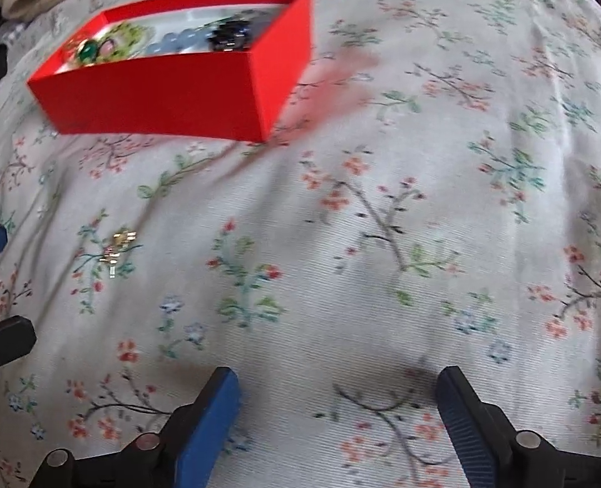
I'd like the distance from the camera to the spot at pixel (558,32). Give it in mm. A rough figure will do. Leave out the unit.

214

I'd like the distance from the camera to the spot at pixel (401,154). Give it in mm. A rough figure will do. Leave out the unit.

157

I'd like the distance from the camera to the spot at pixel (105,56). Give it in mm. A rough figure will do. Leave out the unit.

181

I'd like the distance from the camera to the spot at pixel (498,167). Give it in mm. A rough figure will do. Leave out the unit.

152

I'd like the distance from the camera to the spot at pixel (503,332). Give it in mm. A rough figure will do. Leave out the unit.

114

I'd like the distance from the camera to the spot at pixel (259,272). Give it in mm. A rough figure will do. Leave out the unit.

140

Estimate how far the spot at pixel (105,56) lies from the spot at pixel (401,154) in the physical scene. Give it in mm. A rough figure will do. Leave out the unit.

204

